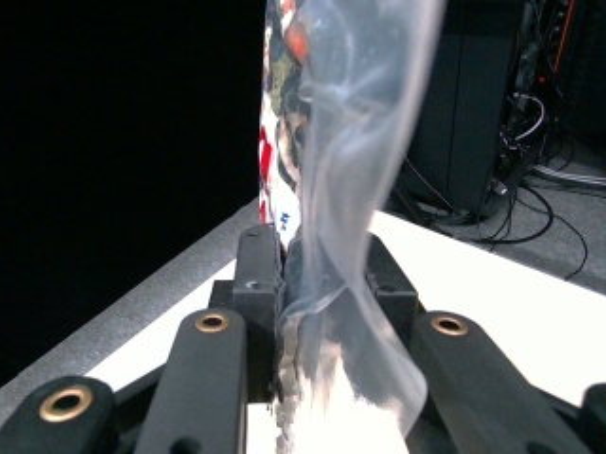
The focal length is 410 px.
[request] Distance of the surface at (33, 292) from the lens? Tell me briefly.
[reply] The surface at (33, 292) lies at roughly 86.1 cm from the camera.
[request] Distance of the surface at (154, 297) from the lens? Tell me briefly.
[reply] The surface at (154, 297) lies at roughly 108.3 cm from the camera.
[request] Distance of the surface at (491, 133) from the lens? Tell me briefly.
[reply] The surface at (491, 133) lies at roughly 120.5 cm from the camera.
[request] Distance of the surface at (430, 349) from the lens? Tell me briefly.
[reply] The surface at (430, 349) lies at roughly 6.9 cm from the camera.
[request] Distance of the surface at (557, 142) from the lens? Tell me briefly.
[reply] The surface at (557, 142) lies at roughly 159.1 cm from the camera.
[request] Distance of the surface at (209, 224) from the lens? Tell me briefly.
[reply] The surface at (209, 224) lies at roughly 122.3 cm from the camera.
